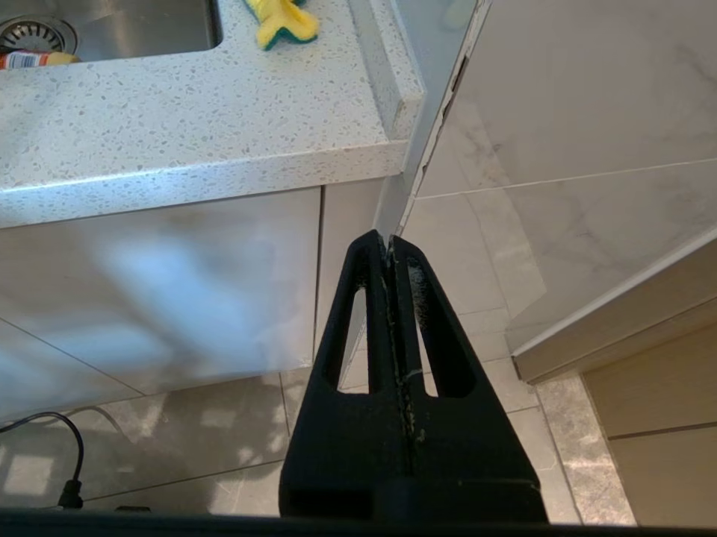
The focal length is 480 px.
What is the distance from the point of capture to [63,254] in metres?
0.400

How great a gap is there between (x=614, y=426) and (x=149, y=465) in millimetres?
1026

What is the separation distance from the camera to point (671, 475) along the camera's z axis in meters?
0.978

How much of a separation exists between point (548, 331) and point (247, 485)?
703mm

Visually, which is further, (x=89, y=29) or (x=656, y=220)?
(x=89, y=29)

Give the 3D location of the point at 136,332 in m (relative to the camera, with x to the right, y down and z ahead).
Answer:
(-0.293, 0.084, 0.620)

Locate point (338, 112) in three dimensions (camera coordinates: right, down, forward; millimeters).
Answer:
(-15, -109, 338)

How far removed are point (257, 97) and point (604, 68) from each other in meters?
0.220

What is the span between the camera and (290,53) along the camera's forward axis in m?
0.355

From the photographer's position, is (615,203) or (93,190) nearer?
(93,190)

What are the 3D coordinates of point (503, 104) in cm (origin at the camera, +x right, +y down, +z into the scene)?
(8.5, -9.8, 29.1)

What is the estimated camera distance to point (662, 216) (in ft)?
1.697

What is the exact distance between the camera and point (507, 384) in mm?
1134

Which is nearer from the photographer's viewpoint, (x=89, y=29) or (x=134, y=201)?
(x=134, y=201)

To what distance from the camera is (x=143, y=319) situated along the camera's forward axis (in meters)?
0.583

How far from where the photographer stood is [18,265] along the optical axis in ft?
1.311

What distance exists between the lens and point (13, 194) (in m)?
0.293

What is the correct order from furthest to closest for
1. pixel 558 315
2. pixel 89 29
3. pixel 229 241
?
1. pixel 558 315
2. pixel 89 29
3. pixel 229 241

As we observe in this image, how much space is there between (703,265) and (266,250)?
1.797ft

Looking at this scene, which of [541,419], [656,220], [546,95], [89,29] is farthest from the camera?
[541,419]

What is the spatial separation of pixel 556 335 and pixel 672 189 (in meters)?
0.530

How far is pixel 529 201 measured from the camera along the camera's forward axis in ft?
1.403

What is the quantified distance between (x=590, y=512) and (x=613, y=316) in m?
0.557
